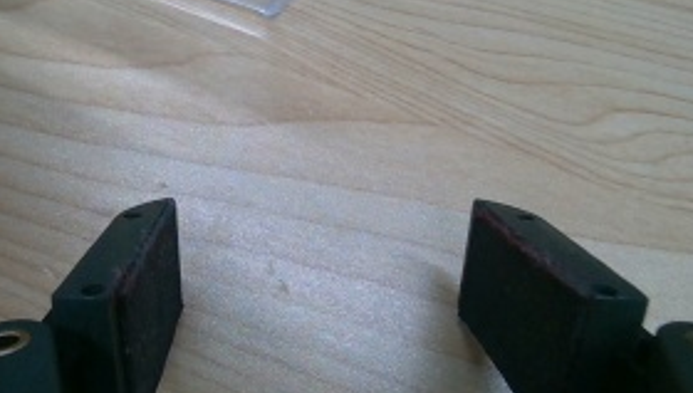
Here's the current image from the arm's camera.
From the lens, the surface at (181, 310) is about 4.2 in away.
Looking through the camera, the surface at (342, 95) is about 5.6 in away.
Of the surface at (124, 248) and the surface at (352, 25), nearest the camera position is the surface at (124, 248).
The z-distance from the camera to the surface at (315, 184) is 5.0 in.
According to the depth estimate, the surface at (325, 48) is 5.9 in from the camera.
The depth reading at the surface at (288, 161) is 5.1 in.
